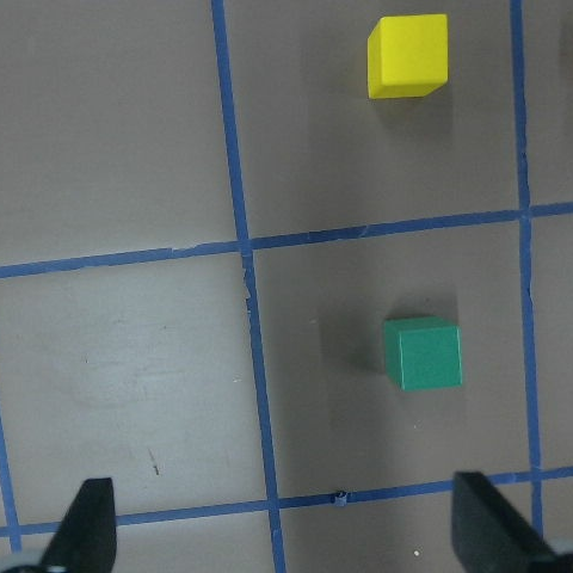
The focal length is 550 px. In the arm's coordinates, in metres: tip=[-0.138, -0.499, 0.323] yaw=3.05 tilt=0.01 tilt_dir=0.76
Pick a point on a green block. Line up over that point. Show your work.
Green block: pixel (421, 346)
Going straight down, the gripper lands at: (253, 311)
Offset right in the image ≈ 0.133 m
Offset up in the image ≈ -0.022 m
Image right, in the arm's axes = (cos(yaw), sin(yaw)) = (cos(3.05), sin(3.05)) = (-0.996, 0.091)
Image up, in the arm's axes = (-sin(yaw), cos(yaw)) = (-0.091, -0.996)
Move = offset right × image right + offset up × image up = 0.133 × (-0.996, 0.091) + (-0.022) × (-0.091, -0.996) = (-0.130, 0.034) m
Target = tip + move = (-0.138, -0.499) + (-0.130, 0.034) = (-0.268, -0.465) m
Distance to move = √((-0.130)² + 0.034²) = 0.134 m
Lined up already (within 0.02 m)? 0.134 ≥ 0.02, so no
